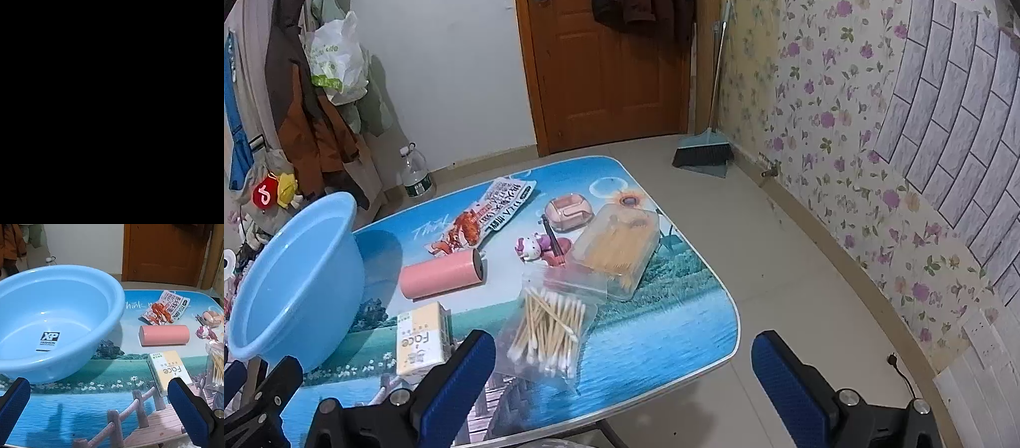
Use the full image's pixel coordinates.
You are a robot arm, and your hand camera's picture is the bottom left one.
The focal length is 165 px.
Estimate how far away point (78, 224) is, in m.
1.306
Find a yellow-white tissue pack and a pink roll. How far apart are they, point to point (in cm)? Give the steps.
Yellow-white tissue pack: pixel (170, 372), depth ≈ 21.0 cm
Pink roll: pixel (165, 335), depth ≈ 26.5 cm
Gap in the image plane ≈ 5.2 cm
Depth gap = 26.5 - 21.0 = 5.5 cm
Distance = √(gap in the image plane² + depth gap²) = √(5.2² + 5.5²) = 7.6 cm
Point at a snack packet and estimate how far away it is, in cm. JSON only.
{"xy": [166, 307], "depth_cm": 36.0}
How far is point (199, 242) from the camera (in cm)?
131.9
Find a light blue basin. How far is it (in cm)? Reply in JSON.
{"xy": [43, 321], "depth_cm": 33.1}
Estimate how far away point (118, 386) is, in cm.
22.2
